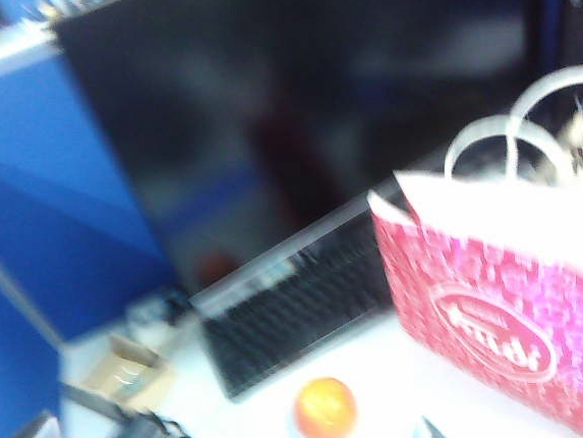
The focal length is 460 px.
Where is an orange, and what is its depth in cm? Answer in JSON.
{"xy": [325, 404], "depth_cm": 51.5}
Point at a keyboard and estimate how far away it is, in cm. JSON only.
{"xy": [336, 285], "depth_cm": 68.0}
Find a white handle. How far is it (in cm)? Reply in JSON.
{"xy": [492, 126], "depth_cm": 70.2}
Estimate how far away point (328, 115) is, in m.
0.549
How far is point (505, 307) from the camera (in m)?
0.404
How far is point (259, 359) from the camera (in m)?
0.626
